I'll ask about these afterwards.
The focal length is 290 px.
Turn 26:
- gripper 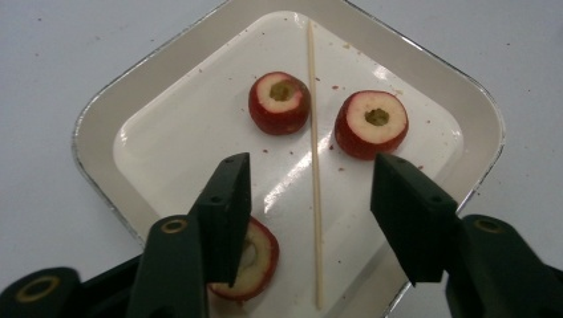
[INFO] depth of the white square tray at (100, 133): 5.3 inches
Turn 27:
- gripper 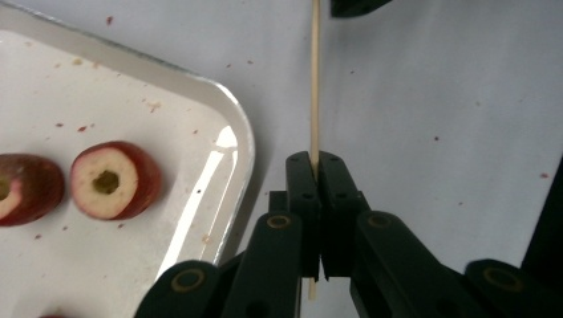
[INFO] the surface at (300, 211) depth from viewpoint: 2.8 inches
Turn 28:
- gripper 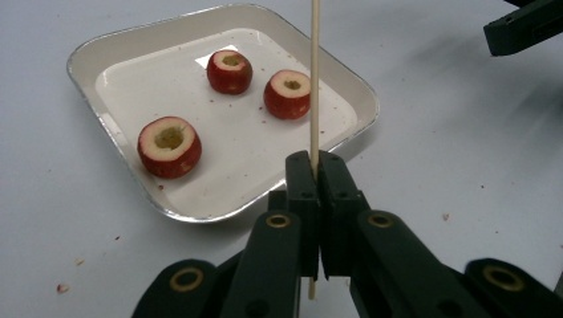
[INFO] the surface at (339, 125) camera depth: 7.4 inches
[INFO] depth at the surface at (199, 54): 8.3 inches
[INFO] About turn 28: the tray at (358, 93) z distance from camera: 7.7 inches
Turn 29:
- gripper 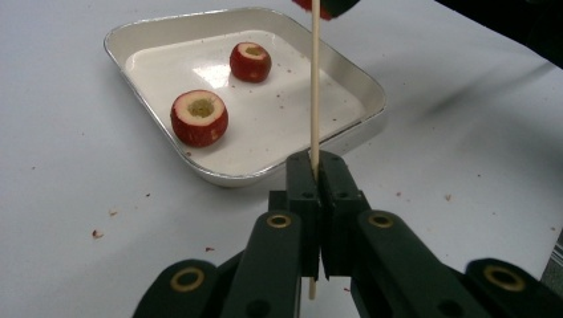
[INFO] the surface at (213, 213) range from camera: 5.4 inches
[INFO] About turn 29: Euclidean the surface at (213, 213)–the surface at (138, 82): 4.1 inches
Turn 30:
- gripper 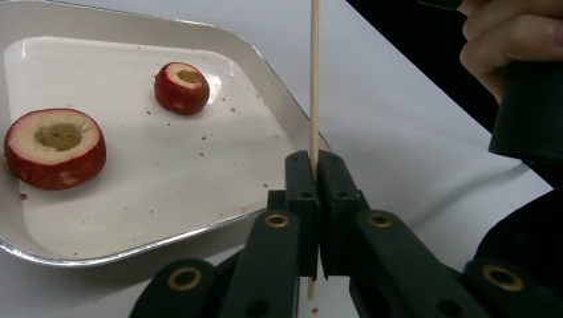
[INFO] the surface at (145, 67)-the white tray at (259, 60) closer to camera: the surface at (145, 67)
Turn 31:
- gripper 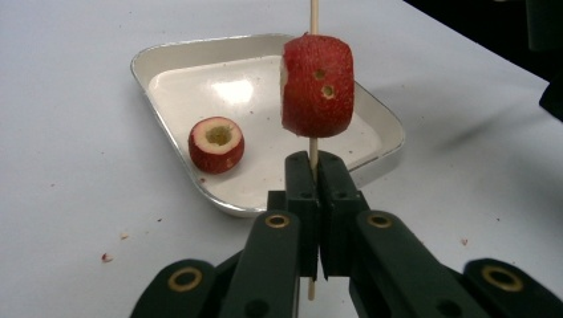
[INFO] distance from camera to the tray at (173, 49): 8.2 inches
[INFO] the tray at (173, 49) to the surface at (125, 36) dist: 2.3 inches
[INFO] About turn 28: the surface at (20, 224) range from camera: 5.0 inches
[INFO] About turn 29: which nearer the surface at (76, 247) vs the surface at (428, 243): the surface at (76, 247)
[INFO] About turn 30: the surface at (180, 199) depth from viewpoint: 5.1 inches
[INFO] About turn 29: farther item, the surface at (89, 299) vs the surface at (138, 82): the surface at (138, 82)
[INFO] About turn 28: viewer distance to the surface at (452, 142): 7.8 inches
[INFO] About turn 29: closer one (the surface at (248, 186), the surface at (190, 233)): the surface at (190, 233)
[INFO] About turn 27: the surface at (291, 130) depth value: 5.0 inches
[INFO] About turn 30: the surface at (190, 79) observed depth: 6.4 inches
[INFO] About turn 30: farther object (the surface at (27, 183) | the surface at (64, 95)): the surface at (64, 95)
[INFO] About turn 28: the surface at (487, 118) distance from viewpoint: 8.7 inches
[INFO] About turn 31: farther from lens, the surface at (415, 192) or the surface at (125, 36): the surface at (125, 36)
